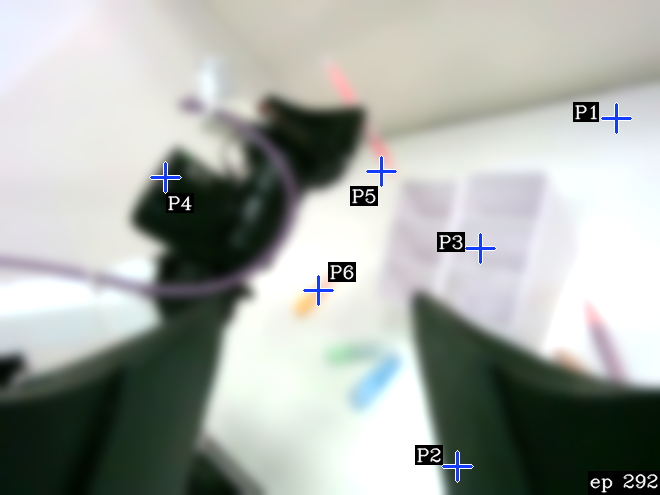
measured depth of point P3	48.0 centimetres
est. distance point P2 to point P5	77.7 centimetres
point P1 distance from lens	53.8 centimetres
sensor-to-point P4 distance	29.6 centimetres
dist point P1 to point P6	50.7 centimetres
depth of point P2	9.7 centimetres
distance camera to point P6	71.9 centimetres
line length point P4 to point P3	35.3 centimetres
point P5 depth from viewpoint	84.1 centimetres
